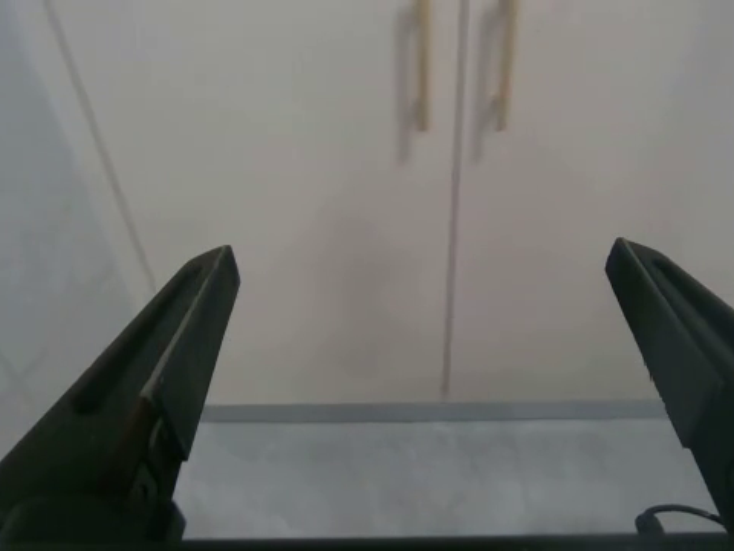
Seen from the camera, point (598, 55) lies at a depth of 44.4 cm.
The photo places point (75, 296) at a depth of 52.7 cm.
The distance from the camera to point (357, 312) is 62.8 cm.
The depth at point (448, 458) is 74.0 cm.
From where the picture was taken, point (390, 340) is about 65.6 cm away.
